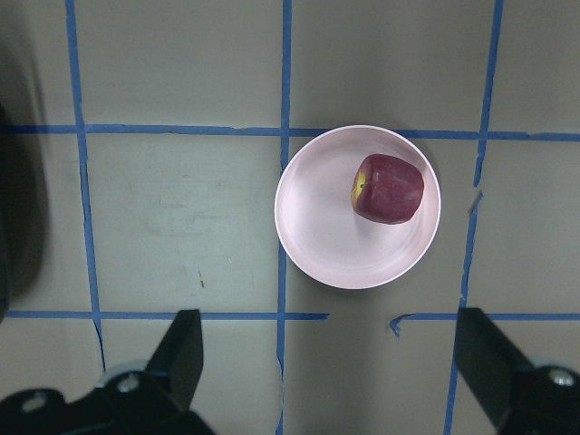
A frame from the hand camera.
| foreground pick, the wide pink plate vs the apple | the apple |
| estimated width of the apple | 8 centimetres |
| the wide pink plate breadth | 19 centimetres |
